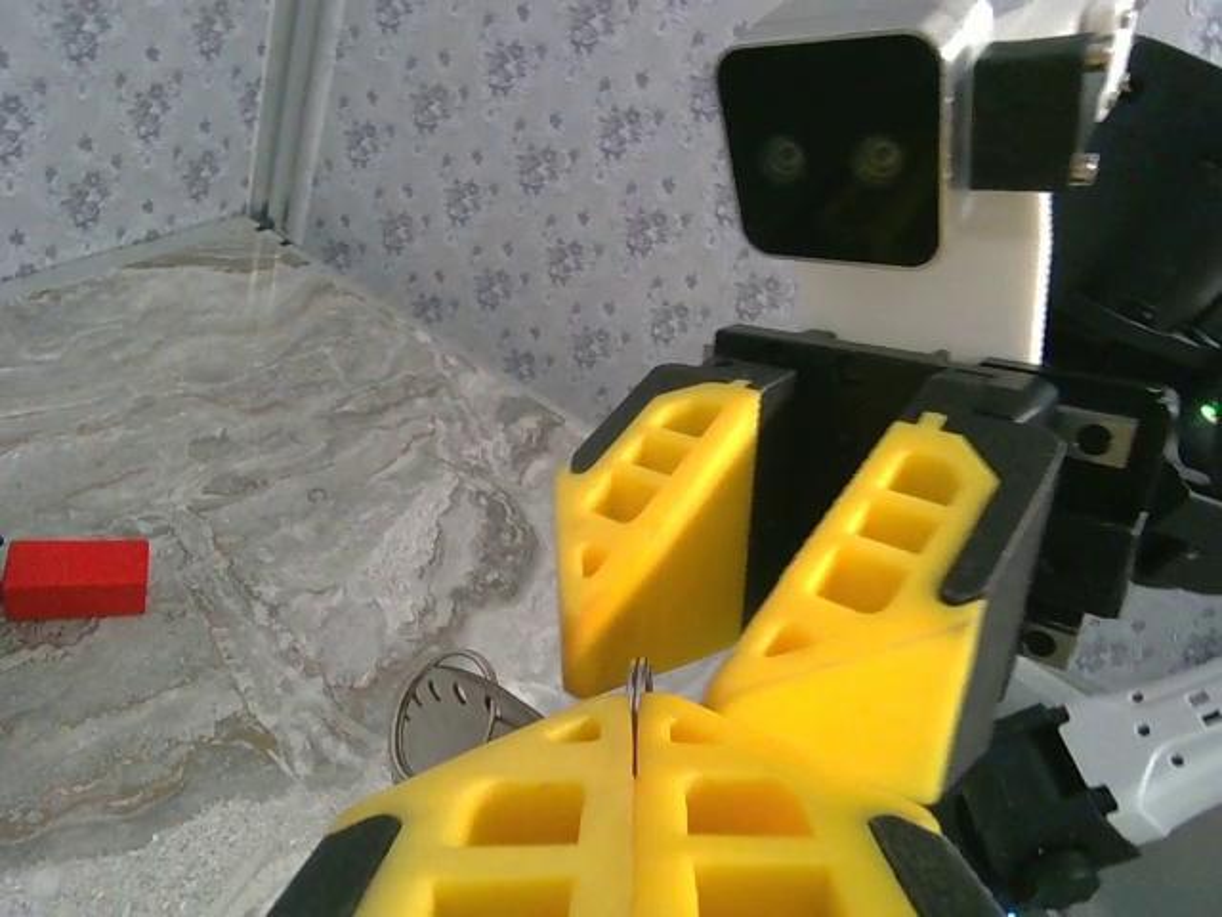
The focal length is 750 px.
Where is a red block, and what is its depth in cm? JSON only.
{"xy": [52, 581], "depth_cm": 36.7}
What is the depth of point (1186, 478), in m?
0.205
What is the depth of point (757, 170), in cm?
14.4
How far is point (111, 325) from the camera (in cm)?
54.8
